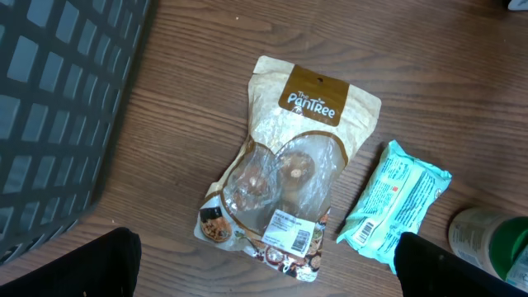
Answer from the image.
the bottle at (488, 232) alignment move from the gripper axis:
Right 21.7 cm, down 11.3 cm.
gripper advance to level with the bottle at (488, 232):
12.5 cm.
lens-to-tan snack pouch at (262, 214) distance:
28.4 cm.
